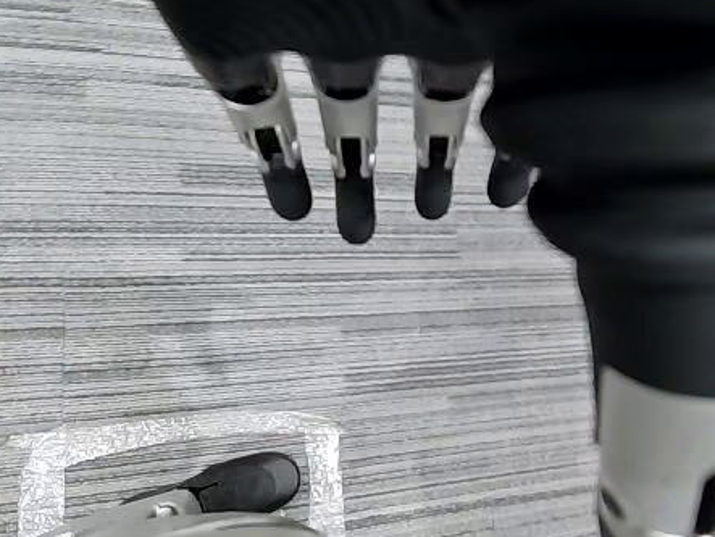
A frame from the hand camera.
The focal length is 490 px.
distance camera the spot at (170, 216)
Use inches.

It's 23.9 inches away.

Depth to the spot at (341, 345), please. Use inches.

I'd say 23.6 inches.

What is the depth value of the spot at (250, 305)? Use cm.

I'd estimate 59.6 centimetres.

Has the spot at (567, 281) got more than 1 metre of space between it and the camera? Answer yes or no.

No.

